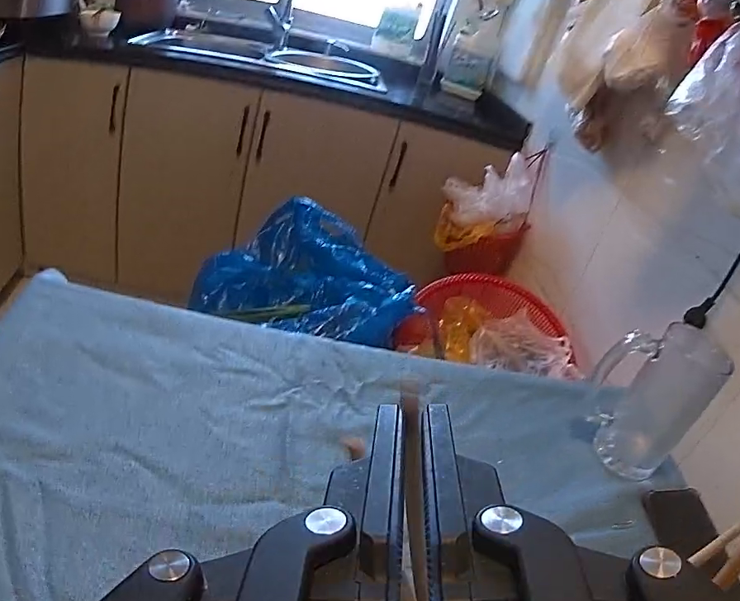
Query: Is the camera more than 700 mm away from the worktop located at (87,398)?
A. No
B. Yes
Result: A
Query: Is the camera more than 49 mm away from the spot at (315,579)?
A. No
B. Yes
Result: B
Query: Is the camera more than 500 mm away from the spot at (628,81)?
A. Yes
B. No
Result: A
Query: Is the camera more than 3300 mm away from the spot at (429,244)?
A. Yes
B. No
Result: B
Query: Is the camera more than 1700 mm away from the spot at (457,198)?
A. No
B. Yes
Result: A
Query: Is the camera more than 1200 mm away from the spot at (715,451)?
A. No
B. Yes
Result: A
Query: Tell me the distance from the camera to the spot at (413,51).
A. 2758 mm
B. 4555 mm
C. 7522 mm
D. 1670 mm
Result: D
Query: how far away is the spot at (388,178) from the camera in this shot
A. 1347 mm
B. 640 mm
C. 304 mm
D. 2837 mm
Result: A
